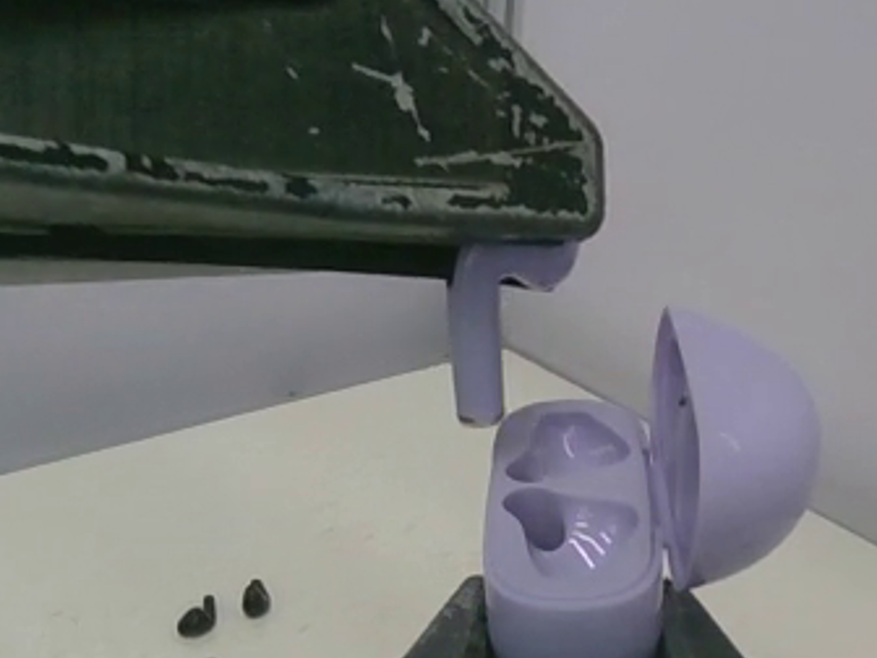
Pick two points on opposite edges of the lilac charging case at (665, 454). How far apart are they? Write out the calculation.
Physical size ≈ 4.8 cm
Opposite edges: (496, 654), (758, 346)
Size in pixels = √((758 - 496)² + (654 - 346)²) = 404 px
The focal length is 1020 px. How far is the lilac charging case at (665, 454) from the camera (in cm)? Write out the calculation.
Distance = focal length × physical size / size in pixels = 1020 × 4.8 / 404 = 12.1 cm
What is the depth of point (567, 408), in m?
0.14
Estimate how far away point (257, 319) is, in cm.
81.9
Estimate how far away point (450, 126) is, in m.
0.11
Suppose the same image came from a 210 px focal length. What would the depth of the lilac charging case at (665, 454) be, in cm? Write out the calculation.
Distance = focal length × physical size / size in pixels = 210 × 4.8 / 404 = 2.5 cm
